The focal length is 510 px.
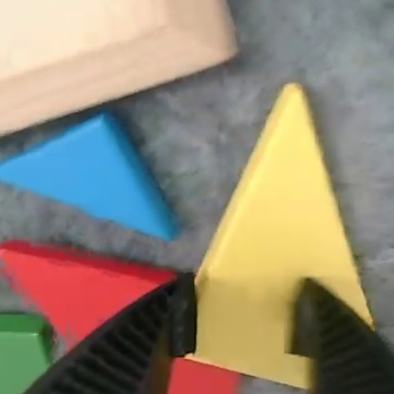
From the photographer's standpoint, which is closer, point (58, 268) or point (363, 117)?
point (363, 117)

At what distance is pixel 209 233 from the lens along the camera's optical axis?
0.126 m

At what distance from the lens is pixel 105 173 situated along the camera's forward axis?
0.381ft

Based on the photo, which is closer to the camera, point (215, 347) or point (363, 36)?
point (363, 36)

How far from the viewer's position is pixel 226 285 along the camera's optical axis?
0.408 ft

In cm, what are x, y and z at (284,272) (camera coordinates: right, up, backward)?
(2.1, -1.8, -12.1)

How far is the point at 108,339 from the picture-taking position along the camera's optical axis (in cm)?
10.2

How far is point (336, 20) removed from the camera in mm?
99

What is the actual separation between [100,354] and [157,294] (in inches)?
0.81

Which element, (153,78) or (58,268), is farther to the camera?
(58,268)

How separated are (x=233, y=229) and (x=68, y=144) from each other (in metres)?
0.041

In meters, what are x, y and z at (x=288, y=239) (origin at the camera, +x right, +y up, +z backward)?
(0.021, -0.010, -0.117)

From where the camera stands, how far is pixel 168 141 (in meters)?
0.117

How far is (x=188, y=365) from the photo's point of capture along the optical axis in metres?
0.142

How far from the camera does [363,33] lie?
0.326ft

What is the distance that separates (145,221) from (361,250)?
5.1 centimetres

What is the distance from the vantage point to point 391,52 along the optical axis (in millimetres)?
100

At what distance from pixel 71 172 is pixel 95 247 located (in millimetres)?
25

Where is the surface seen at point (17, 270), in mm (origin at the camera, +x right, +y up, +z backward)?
(-46, -19, -135)

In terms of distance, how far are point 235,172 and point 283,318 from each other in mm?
40

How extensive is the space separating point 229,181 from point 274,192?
0.012 meters
